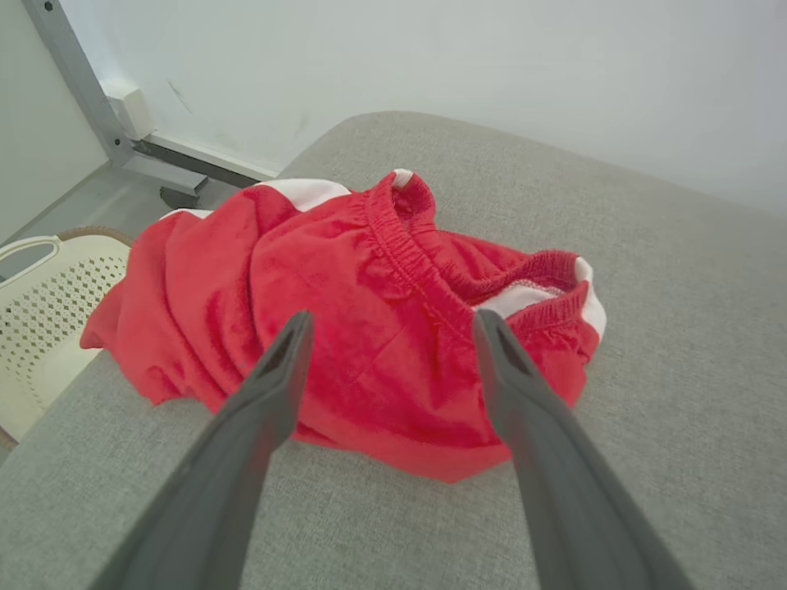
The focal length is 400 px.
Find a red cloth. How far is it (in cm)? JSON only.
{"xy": [207, 311], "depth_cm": 19.2}
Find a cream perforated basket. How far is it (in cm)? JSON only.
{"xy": [28, 319], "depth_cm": 53.2}
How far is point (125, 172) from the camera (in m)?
0.777
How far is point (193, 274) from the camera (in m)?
0.209
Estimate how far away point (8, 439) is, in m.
0.384
